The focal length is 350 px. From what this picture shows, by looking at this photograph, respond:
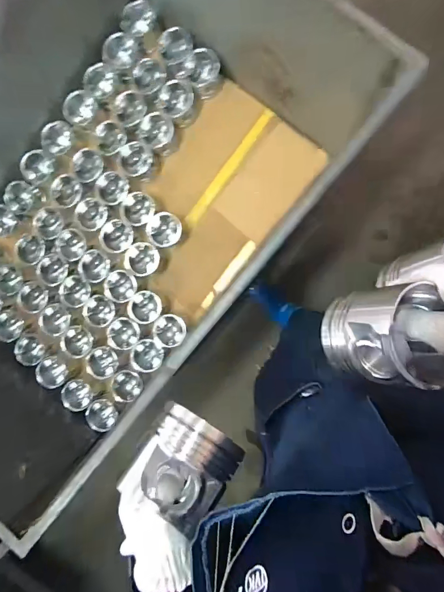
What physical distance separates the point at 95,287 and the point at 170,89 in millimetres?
615

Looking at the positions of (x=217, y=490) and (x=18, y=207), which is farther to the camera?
(x=18, y=207)

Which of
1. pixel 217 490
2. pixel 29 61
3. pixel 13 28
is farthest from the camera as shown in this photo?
pixel 29 61

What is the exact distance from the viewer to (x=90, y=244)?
3.506 feet

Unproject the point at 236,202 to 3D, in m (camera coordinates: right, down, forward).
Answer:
(0.042, -0.274, 1.040)

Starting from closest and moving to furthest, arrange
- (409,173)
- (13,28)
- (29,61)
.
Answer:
(13,28)
(29,61)
(409,173)

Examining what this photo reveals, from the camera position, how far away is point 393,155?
1.293m

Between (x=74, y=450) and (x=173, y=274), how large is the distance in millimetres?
647

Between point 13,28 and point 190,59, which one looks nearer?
point 13,28

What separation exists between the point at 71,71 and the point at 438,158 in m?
1.201

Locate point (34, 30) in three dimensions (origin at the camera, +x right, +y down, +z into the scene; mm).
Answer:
(-468, -663, 884)

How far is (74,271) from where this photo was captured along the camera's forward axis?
3.511 ft

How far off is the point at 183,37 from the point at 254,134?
321 mm

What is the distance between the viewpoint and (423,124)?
1.187m

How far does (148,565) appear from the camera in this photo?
0.334m

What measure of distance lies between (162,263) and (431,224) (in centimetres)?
94.3

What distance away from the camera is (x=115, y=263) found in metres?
1.042

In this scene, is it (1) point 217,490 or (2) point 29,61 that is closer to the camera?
(1) point 217,490

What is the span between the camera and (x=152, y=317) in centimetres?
103.5

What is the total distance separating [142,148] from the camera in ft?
3.308

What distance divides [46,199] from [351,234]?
1122mm

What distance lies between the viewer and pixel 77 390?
1095 millimetres

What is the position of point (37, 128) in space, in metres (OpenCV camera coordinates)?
(-0.556, -0.506, 1.066)
